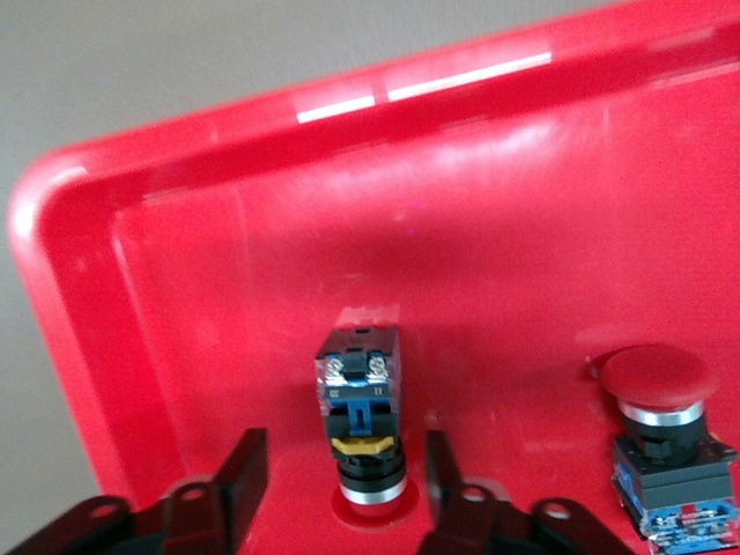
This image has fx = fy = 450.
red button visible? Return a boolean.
True

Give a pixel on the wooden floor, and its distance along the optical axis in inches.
No wooden floor visible.

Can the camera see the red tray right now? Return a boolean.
True

